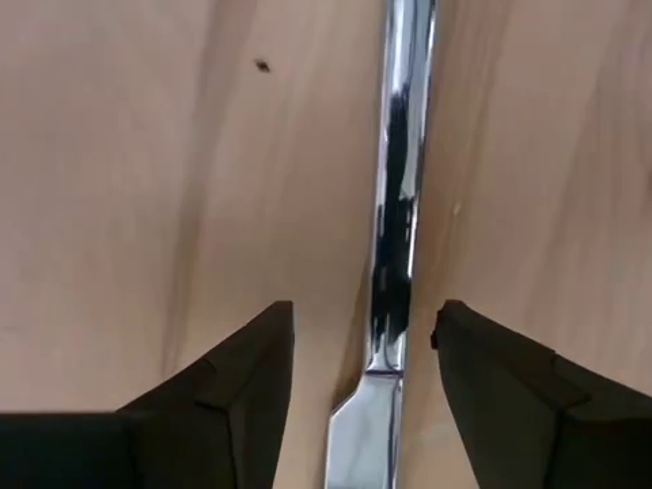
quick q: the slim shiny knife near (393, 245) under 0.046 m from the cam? no
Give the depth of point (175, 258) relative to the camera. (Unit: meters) 0.108
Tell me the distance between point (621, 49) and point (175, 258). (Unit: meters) 0.121
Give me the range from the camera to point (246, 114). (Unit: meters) 0.103
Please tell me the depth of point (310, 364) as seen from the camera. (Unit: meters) 0.117
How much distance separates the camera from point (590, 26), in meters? 0.106
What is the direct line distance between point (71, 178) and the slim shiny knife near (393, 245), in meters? 0.079
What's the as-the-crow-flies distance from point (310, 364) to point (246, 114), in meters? 0.065
